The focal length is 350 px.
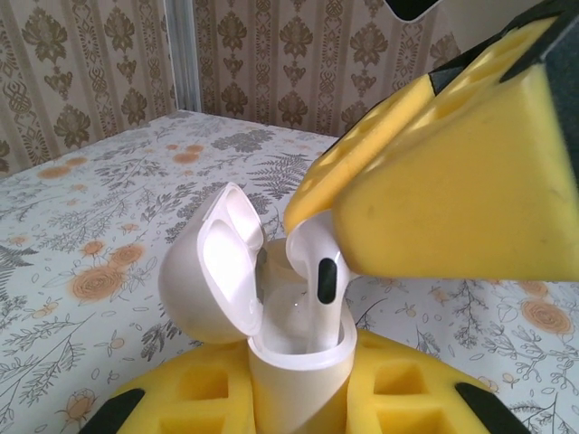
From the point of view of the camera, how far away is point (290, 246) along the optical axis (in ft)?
0.243

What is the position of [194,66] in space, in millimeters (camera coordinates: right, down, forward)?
(-216, -335, 776)

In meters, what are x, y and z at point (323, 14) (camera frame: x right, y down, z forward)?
(0.056, -0.368, 0.632)

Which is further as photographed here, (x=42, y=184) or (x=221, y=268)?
(x=42, y=184)

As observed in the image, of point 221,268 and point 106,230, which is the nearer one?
point 221,268

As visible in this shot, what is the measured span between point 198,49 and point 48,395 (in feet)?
2.377

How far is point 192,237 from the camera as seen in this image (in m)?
0.063

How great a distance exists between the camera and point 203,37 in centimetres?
74.8

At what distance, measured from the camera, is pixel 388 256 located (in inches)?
2.37

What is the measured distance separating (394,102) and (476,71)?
0.029 meters

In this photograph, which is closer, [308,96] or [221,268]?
[221,268]

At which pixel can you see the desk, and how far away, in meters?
(99,217), 0.405 meters

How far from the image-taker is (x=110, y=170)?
506mm

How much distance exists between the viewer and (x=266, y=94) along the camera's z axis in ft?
2.470

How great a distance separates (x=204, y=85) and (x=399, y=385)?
837 millimetres

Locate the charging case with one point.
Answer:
(294, 375)

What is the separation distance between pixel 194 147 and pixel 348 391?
0.581 meters

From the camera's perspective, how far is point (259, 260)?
8.8 centimetres

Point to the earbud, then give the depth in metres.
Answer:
(317, 262), 0.065 metres

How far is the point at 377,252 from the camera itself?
0.061m
